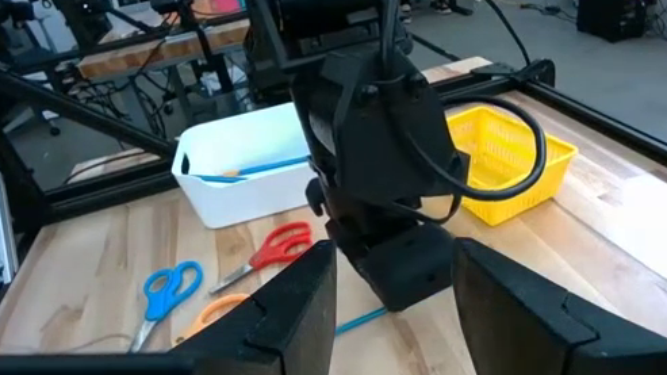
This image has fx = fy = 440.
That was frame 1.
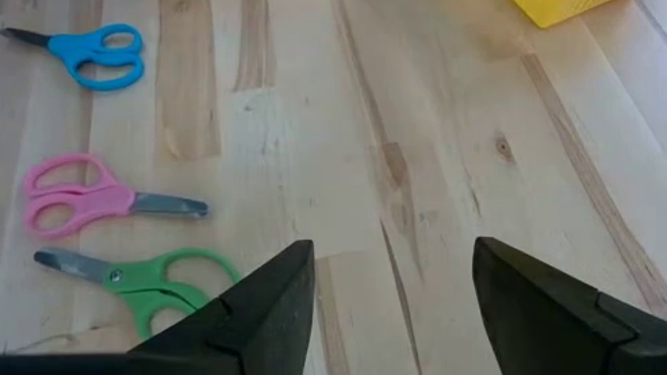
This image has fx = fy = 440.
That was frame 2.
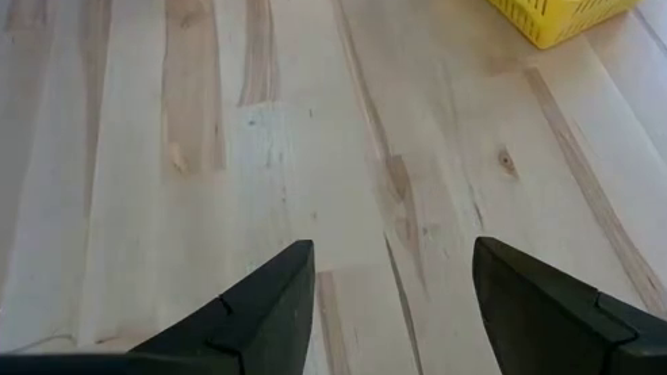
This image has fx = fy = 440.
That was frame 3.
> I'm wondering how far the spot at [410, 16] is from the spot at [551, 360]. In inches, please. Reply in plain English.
Close to 12.1 inches.
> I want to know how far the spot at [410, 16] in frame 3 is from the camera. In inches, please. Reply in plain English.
That's 13.2 inches.
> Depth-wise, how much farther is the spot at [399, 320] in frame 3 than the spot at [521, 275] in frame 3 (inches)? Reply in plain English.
Around 5.7 inches, I think.
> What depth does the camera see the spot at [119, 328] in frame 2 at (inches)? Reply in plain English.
About 9.4 inches.
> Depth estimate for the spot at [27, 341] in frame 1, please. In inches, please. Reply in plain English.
It's about 17.0 inches away.
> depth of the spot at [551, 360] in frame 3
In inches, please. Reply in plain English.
The depth is 3.0 inches.
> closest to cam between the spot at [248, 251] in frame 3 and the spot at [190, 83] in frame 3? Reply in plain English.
The spot at [248, 251] in frame 3 is closest.
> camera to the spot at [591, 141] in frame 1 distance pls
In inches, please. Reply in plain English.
20.8 inches, roughly.
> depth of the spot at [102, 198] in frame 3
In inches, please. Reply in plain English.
The depth is 11.3 inches.
